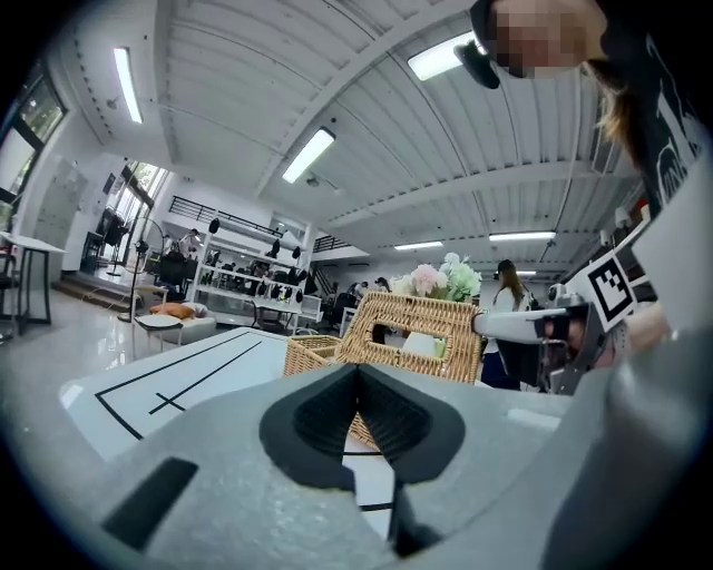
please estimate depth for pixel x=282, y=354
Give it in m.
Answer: 0.436 m
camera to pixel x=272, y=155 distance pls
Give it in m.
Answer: 2.121 m
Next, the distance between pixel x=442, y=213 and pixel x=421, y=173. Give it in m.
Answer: 1.147 m
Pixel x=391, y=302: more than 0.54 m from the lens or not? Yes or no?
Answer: No
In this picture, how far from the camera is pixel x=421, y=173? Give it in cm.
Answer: 215.8 cm
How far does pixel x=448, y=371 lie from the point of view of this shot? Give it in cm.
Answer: 16.6 cm
